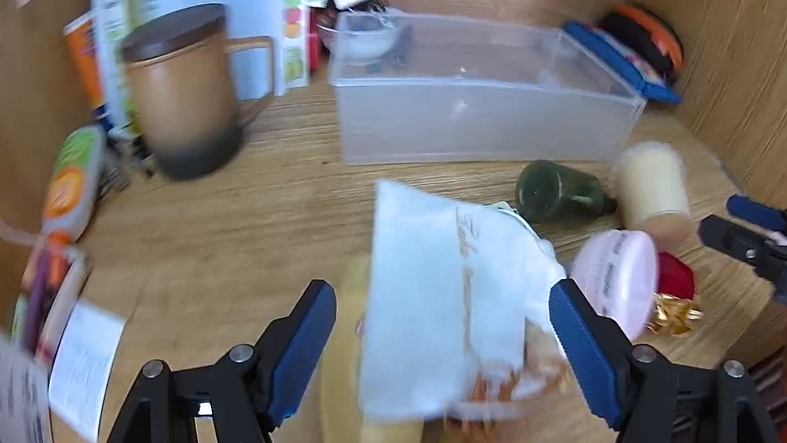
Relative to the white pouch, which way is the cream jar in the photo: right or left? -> right
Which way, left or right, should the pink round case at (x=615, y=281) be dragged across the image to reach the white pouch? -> left
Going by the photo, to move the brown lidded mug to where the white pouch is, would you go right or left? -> right
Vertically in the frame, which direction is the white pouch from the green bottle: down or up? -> down
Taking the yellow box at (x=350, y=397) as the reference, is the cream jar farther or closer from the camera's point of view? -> farther
